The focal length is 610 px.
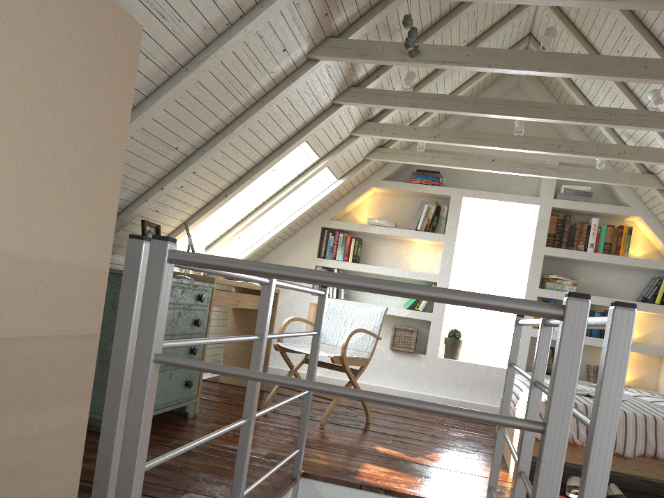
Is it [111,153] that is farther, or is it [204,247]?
[204,247]

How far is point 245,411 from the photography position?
5.89 ft

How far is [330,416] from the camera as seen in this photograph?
13.3 feet

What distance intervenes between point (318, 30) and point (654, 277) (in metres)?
3.53

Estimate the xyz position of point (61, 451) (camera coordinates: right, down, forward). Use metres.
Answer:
(-0.83, 0.62, 1.83)

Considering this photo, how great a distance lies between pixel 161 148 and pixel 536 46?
3010 mm

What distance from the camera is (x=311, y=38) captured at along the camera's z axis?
287 cm

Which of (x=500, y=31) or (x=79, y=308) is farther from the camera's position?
(x=500, y=31)

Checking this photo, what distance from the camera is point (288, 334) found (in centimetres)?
210

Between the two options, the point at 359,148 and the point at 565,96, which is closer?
the point at 359,148

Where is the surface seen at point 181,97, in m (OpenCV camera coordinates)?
(-0.62, -0.62, 2.63)

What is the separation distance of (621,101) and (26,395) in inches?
151

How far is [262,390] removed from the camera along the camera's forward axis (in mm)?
4696

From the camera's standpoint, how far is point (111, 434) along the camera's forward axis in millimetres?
1047

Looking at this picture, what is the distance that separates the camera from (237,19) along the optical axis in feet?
8.00

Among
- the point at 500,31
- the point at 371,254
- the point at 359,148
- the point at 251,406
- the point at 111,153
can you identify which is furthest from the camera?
the point at 371,254

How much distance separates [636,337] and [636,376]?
307 mm

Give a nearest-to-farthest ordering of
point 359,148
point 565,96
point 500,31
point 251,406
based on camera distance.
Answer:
point 251,406, point 500,31, point 359,148, point 565,96

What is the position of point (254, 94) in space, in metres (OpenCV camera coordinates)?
(-0.36, -0.71, 2.98)

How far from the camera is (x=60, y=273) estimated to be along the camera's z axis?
175 cm

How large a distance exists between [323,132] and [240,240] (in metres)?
1.40

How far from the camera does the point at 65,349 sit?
180 centimetres

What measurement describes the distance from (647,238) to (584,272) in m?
0.54
